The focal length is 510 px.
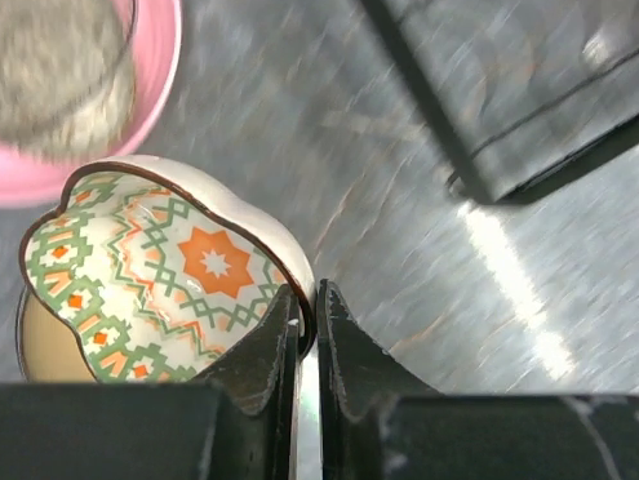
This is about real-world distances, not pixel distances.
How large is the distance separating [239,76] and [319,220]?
0.100 meters

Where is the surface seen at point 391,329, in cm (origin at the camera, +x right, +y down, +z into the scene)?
(4.6, 5.7, 32.4)

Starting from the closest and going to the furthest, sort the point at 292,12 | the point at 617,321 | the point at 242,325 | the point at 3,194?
1. the point at 242,325
2. the point at 3,194
3. the point at 292,12
4. the point at 617,321

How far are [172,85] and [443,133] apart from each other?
164 millimetres

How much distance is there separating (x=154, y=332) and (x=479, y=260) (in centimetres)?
21.6

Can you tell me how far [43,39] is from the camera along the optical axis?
0.288 meters

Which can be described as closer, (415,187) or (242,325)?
(242,325)

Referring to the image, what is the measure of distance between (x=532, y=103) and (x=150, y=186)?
0.828 feet

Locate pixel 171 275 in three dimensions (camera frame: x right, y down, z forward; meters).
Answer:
(-0.052, 0.012, 0.176)

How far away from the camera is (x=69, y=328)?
0.573 ft

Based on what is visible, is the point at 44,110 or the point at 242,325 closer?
the point at 242,325

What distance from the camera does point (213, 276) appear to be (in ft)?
0.563

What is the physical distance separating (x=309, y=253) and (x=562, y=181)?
0.496 feet

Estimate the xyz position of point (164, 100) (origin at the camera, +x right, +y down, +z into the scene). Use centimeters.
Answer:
(-8.6, -7.8, 27.8)

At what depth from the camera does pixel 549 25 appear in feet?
1.017

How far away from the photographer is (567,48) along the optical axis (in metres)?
0.312

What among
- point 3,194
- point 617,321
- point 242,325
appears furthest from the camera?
point 617,321

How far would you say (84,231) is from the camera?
17.0 centimetres

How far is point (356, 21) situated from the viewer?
305 millimetres

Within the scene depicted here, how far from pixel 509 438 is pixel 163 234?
0.153 m

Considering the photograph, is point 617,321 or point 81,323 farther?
point 617,321

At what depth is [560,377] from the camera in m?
0.332

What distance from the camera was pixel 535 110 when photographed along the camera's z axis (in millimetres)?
315
